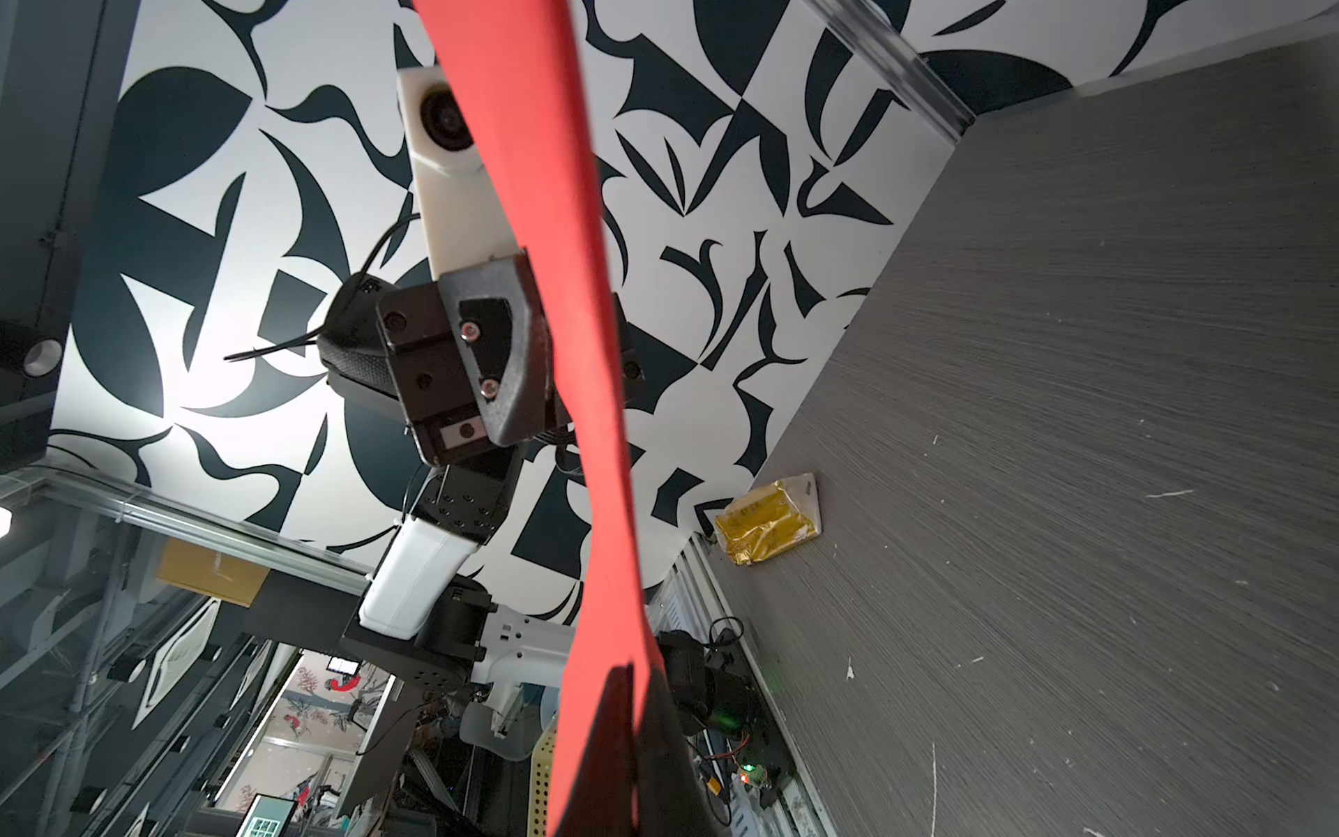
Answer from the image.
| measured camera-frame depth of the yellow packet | 642 mm |
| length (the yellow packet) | 159 mm |
